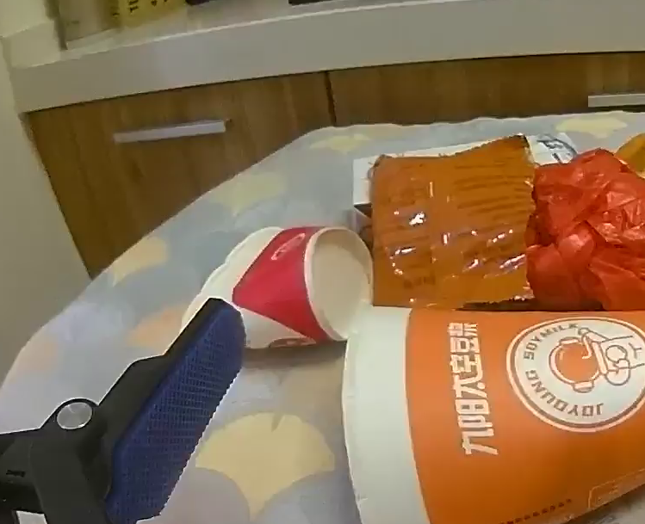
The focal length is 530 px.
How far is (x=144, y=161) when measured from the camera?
0.558m

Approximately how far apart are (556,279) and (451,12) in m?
0.267

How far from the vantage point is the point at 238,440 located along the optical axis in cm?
21.3

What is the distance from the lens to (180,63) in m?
0.466

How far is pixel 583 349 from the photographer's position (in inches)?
5.66

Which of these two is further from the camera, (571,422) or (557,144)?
(557,144)

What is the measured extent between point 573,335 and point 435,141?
0.864 feet

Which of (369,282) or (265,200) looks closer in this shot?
(369,282)

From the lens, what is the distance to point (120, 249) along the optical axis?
65.1cm

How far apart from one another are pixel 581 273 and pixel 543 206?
1.35 inches

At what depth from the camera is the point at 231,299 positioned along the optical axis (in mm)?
240

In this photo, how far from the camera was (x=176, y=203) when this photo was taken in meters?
0.578

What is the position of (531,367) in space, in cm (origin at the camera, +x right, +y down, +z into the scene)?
(5.9, 3.3, 14.5)

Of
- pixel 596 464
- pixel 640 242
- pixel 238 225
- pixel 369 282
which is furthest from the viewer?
pixel 238 225

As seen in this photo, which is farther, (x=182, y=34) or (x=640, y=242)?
(x=182, y=34)

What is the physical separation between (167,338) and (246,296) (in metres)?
0.068

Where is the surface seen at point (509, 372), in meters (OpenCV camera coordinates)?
(0.052, 0.034, 0.146)

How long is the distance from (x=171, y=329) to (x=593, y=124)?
33.5cm

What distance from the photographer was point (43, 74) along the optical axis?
52.1cm

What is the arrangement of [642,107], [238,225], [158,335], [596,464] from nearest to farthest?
[596,464] → [158,335] → [238,225] → [642,107]

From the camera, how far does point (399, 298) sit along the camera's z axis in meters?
0.238

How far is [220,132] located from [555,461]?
45.1cm

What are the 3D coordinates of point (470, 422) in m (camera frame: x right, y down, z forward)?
(0.039, 0.046, 0.140)
